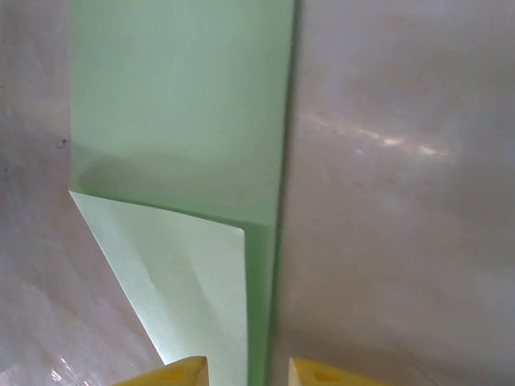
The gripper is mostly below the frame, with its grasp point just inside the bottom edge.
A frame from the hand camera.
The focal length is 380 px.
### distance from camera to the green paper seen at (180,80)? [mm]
115 millimetres

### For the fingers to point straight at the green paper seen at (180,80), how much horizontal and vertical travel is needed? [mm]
left 21 millimetres / up 65 millimetres

